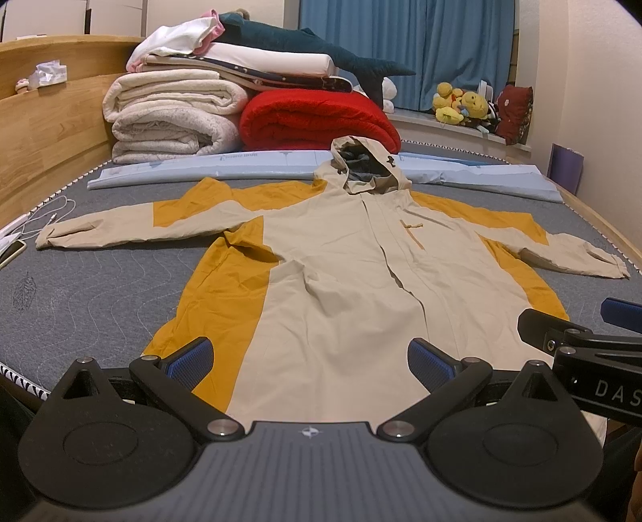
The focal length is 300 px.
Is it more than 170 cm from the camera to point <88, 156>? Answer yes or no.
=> No
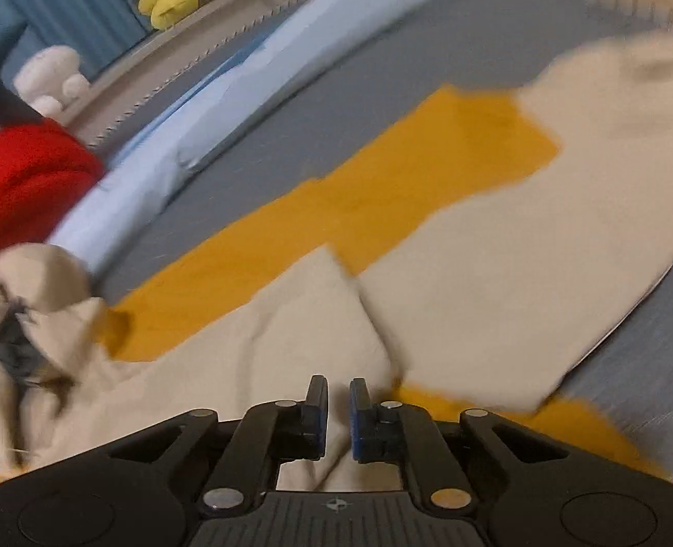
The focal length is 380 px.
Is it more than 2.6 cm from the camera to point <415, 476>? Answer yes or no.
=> Yes
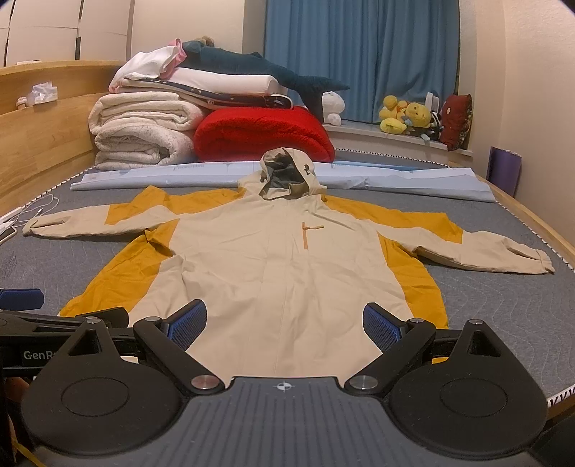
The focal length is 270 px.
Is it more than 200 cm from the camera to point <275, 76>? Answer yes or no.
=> No
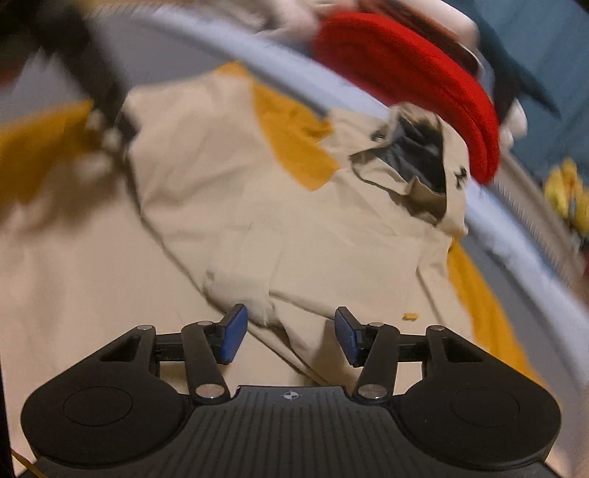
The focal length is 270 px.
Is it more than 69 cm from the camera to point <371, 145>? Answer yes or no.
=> No
